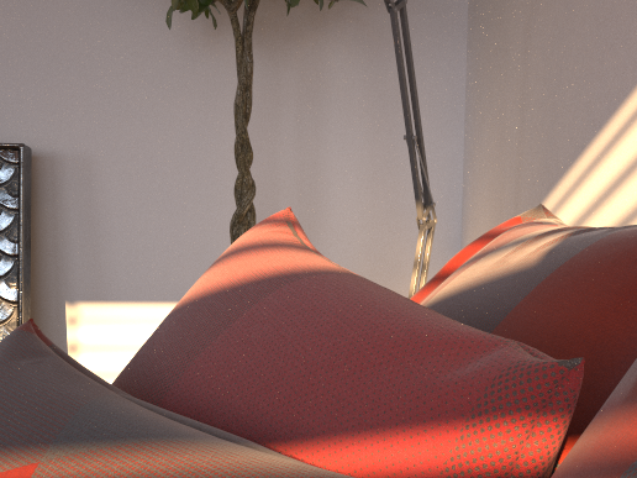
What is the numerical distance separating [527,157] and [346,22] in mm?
860

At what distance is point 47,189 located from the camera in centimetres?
282

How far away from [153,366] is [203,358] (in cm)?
9

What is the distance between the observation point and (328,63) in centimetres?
282

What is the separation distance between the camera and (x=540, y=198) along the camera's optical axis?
2018 millimetres

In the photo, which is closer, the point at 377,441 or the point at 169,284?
the point at 377,441

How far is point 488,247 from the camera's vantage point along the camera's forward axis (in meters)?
1.19

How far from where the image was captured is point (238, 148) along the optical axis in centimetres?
246

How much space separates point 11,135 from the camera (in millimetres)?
2808

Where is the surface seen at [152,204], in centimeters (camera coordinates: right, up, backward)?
(-42, 9, -284)

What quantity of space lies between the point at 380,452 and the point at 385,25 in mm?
2255

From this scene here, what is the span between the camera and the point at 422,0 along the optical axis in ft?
9.23

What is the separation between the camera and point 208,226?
9.35ft

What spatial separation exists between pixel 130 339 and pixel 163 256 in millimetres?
231

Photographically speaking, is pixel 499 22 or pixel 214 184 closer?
pixel 499 22

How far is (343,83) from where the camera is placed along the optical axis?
2.83 meters

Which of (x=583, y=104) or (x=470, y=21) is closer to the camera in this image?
(x=583, y=104)

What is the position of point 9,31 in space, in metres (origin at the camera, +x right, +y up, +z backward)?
(-0.75, 0.50, -2.78)

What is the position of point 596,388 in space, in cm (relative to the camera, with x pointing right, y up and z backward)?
(20, -11, -76)

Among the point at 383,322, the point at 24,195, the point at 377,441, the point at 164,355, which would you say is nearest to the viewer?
the point at 377,441

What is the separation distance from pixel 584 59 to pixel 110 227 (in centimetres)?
148

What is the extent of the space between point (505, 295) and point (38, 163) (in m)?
2.09

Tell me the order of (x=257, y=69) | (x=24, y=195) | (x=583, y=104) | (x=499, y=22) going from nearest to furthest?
(x=583, y=104) → (x=499, y=22) → (x=24, y=195) → (x=257, y=69)
